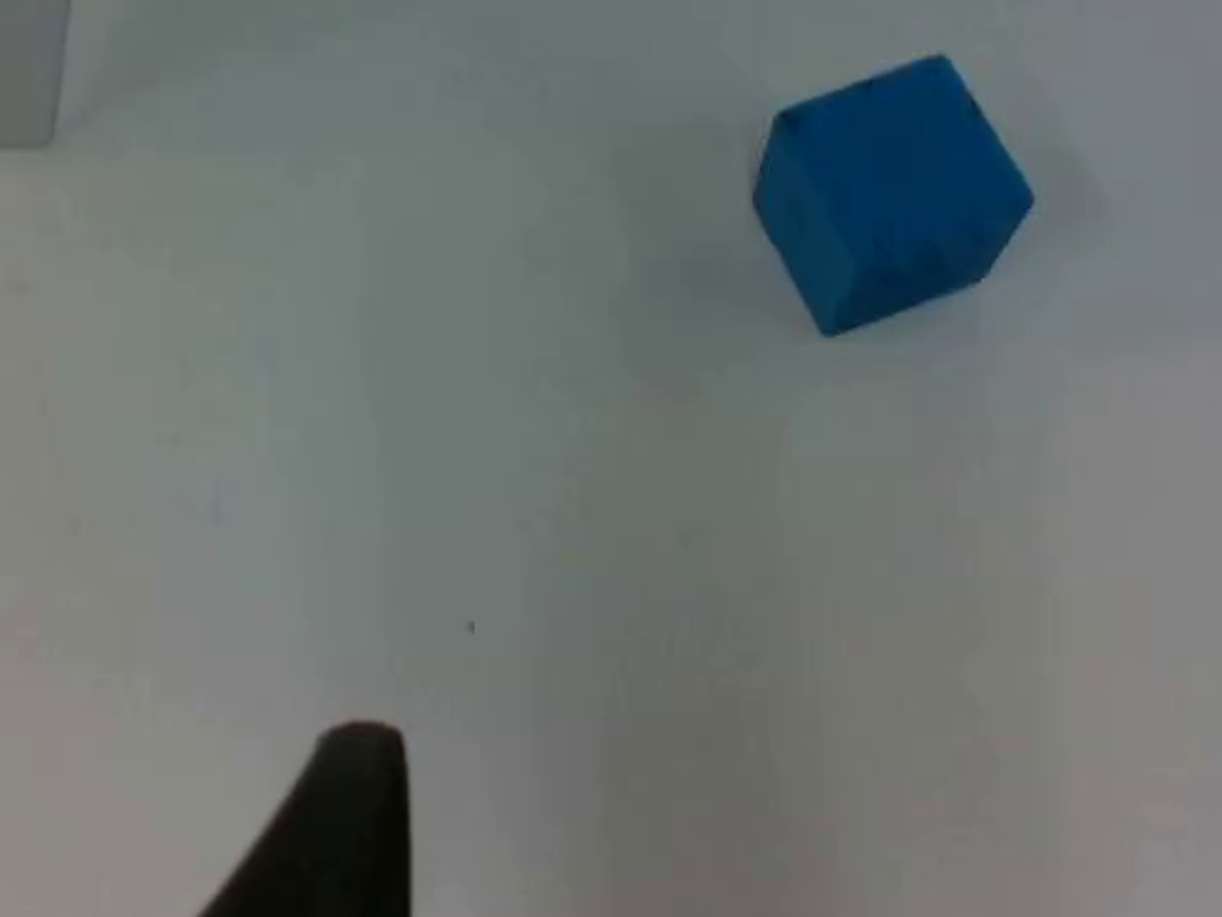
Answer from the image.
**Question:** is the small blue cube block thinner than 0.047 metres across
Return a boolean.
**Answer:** false

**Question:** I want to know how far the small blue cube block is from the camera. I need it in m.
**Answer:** 0.388 metres

